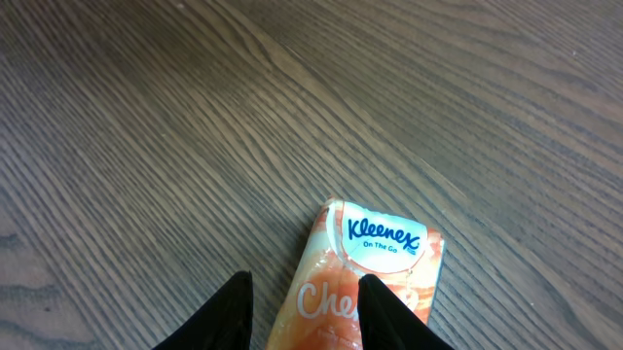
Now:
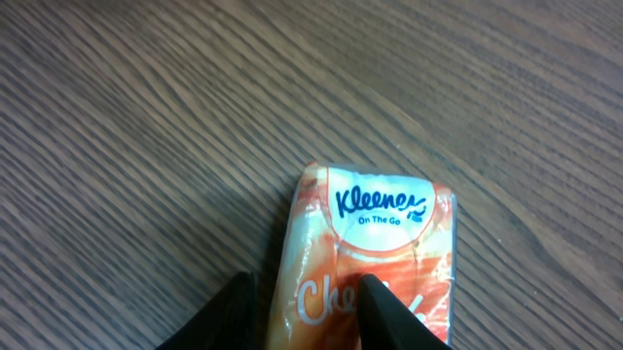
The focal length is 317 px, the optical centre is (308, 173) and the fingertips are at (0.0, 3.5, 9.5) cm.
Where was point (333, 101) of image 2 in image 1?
[389, 169]
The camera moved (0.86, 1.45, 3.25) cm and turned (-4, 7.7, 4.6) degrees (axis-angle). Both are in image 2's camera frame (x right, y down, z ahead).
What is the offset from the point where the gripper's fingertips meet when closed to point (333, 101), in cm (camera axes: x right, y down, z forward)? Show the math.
In image 1: (389, 169)
Lens distortion: small
With the camera's turn undone = (389, 169) rotated by (4, -7.7, -4.6) degrees = (344, 142)
Shift in y = 142 - 101 = 41 px
Pixels from centre = 142 - 173 = -31 px
Depth = (focal length · move down - pixels from centre · move ahead) / shift = (317 · 1.45 - (-31) · 3.25) / 41 = (459.65 - (-100.75)) / 41 = 560.4 / 41 = 13.7 cm
Right of the camera = (x - centre x) · depth / focal length = (333 - 308) · 13.7 / 317 = 1.1 cm
Down from the camera = (y - centre y) · depth / focal length = (101 - 173) · 13.7 / 317 = -3.1 cm
Offset = (right, down, depth) - fingertips = (1.1, -3.1, 13.7) - (0.0, 3.5, 9.5) = (1.1, -6.6, 4.2) cm
Between the fingers? no
